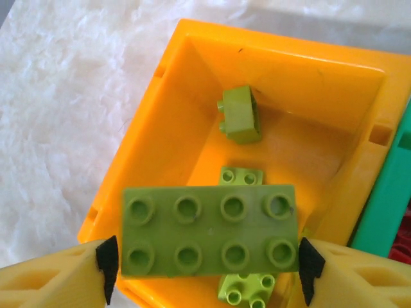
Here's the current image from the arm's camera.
up or down, tool frame, gripper line to the green brick at 209,231, how far
Use inches. Tell me briefly. Shift 0.4 inches up to line up.
